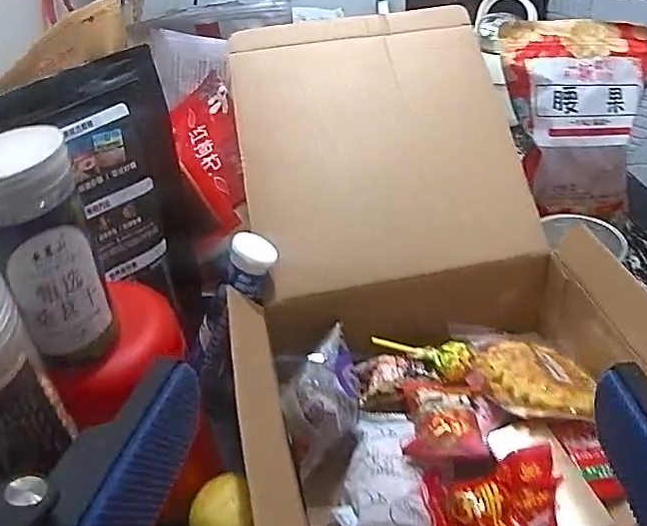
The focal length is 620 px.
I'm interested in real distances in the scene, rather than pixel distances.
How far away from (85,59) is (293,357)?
0.872 ft

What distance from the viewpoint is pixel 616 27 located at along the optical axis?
537mm

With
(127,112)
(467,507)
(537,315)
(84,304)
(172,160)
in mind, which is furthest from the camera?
(537,315)

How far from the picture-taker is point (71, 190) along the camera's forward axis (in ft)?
0.89

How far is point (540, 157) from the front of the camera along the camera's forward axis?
1.867 feet

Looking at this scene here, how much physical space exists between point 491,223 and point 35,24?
67.8 centimetres

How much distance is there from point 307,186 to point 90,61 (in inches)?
7.57

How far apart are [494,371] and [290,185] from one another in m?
0.21

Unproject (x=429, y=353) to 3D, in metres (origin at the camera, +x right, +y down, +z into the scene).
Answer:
(0.076, 0.066, 0.436)

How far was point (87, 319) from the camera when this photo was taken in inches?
11.68

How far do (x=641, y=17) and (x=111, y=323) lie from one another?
2.886 feet

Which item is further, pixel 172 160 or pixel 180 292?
pixel 180 292

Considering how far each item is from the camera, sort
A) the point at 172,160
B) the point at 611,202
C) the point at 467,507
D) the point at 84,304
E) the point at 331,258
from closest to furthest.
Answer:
the point at 84,304 < the point at 467,507 < the point at 172,160 < the point at 331,258 < the point at 611,202

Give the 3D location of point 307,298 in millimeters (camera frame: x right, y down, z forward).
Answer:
(-12, 27, 453)

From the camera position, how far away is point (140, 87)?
1.298 feet

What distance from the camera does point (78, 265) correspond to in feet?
0.93

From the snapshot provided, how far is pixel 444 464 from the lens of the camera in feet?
1.23

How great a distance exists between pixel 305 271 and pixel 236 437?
0.13 m

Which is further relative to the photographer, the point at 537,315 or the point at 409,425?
the point at 537,315

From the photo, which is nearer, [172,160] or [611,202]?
[172,160]

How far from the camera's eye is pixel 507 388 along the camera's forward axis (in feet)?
1.29

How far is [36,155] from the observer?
254 millimetres

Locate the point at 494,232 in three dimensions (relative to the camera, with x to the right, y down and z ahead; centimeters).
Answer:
(13.6, -2.4, 47.5)
